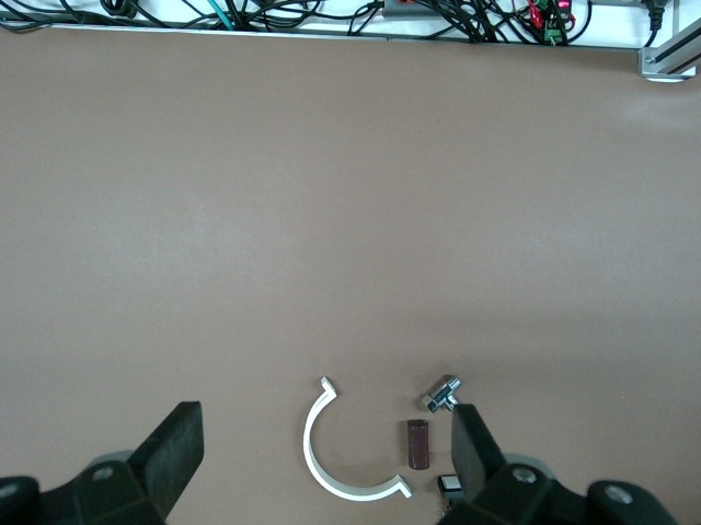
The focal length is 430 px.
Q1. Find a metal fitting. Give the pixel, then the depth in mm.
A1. (441, 392), 588 millimeters

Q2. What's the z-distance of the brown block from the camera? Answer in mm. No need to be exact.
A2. 579

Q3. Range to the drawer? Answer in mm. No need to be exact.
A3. not in the image

